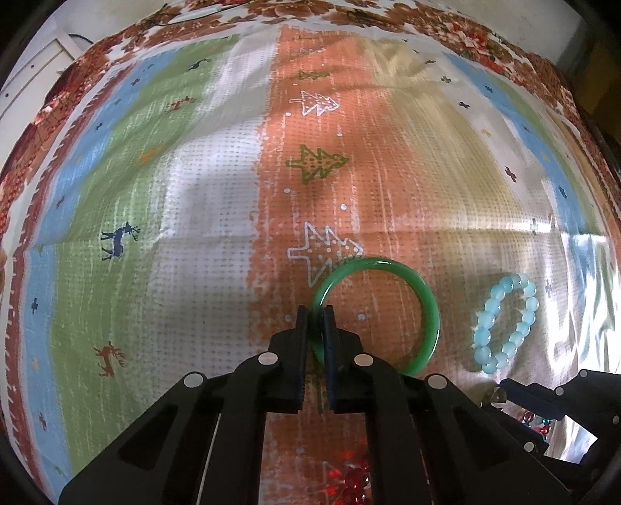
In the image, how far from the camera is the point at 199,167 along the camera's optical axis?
0.484ft

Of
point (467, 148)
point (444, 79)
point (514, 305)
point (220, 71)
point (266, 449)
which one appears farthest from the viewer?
point (444, 79)

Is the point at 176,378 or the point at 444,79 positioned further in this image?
the point at 444,79

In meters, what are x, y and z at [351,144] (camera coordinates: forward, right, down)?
(0.164, 0.028, -0.084)

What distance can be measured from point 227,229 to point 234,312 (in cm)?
4.9

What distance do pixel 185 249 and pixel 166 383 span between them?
0.079 metres

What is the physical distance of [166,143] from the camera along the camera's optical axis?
0.522 feet

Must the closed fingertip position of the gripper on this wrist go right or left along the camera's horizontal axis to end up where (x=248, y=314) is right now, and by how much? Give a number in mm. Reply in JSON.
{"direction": "left", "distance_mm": 34}

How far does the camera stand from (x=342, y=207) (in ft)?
0.474

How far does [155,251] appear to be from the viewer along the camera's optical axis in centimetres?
12.5

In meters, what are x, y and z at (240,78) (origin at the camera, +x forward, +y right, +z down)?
(0.197, -0.080, -0.193)

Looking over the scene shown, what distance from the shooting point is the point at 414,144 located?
0.555 ft

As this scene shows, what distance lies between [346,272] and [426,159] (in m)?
0.117

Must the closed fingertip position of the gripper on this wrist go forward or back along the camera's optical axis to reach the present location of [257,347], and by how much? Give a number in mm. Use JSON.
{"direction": "back", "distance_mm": 19}

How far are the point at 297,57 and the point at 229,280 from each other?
0.272 metres

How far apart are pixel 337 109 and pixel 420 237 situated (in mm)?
131

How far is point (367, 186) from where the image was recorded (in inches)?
5.93

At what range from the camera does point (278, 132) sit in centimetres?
16.4

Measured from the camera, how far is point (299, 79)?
0.196 metres

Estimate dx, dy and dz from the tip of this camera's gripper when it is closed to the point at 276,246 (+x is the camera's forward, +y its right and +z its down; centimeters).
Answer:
(0.2, -2.1, -4.0)

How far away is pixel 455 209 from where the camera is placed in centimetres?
14.7

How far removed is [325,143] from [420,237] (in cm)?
9.6

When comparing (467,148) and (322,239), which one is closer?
(322,239)

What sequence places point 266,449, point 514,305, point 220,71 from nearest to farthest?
point 266,449
point 514,305
point 220,71

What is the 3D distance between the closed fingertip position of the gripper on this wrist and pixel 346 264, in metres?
0.035

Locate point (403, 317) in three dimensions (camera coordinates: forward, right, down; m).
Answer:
(0.123, 0.049, 0.034)

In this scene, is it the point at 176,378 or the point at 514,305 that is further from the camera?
the point at 514,305
